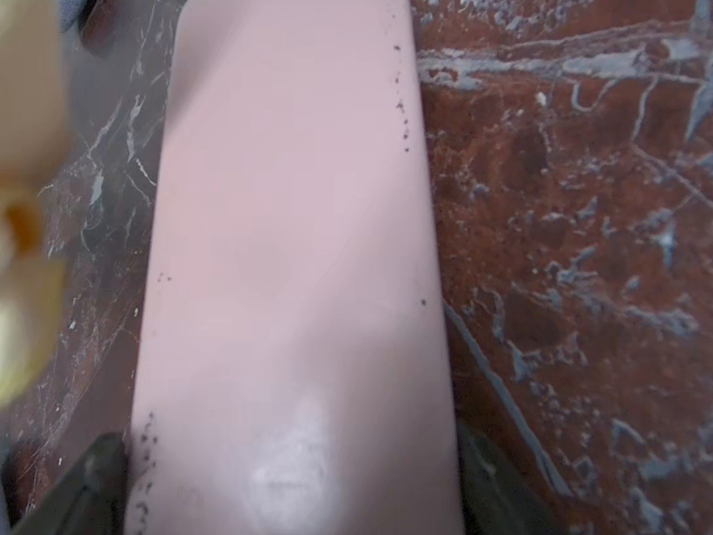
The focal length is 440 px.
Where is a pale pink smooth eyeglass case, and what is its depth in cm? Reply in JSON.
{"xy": [295, 496], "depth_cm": 8.4}
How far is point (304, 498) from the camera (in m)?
0.083
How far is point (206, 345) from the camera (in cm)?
9.4
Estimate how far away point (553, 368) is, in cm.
9.7
